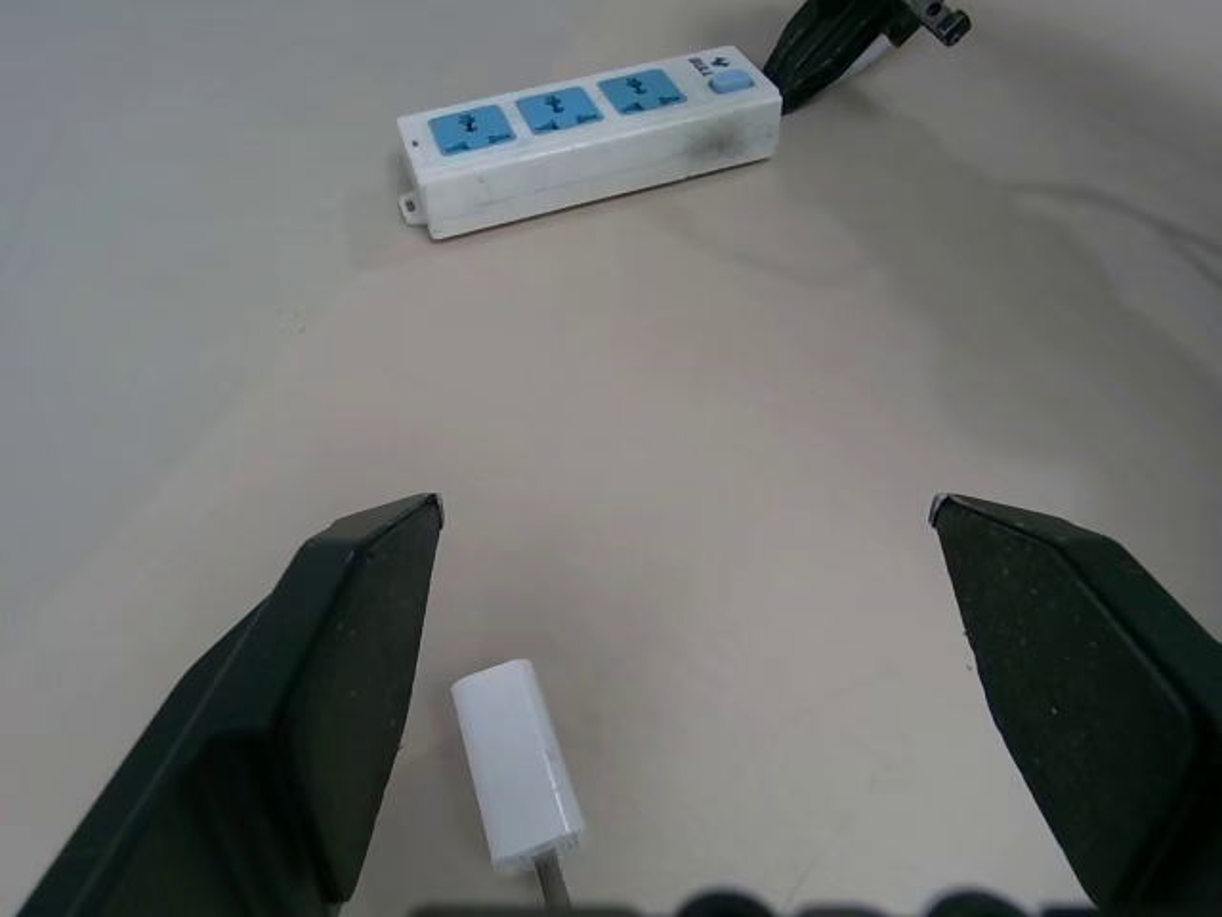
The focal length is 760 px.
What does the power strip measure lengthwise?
173 millimeters
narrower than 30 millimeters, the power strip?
no
